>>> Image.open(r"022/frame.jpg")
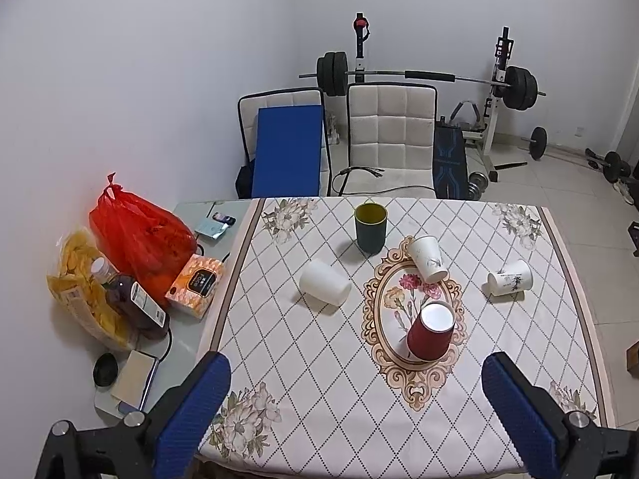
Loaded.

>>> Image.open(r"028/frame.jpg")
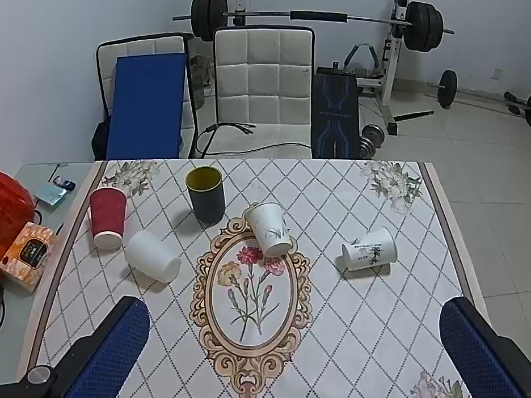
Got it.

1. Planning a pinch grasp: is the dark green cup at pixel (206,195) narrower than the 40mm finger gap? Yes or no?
No.
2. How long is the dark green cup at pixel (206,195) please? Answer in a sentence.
The span of the dark green cup at pixel (206,195) along its longest direction is 127mm.
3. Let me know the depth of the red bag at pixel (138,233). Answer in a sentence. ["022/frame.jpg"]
The red bag at pixel (138,233) lies at roughly 593mm from the camera.
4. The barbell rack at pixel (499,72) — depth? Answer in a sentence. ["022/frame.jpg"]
The distance from the camera to the barbell rack at pixel (499,72) is 1741mm.
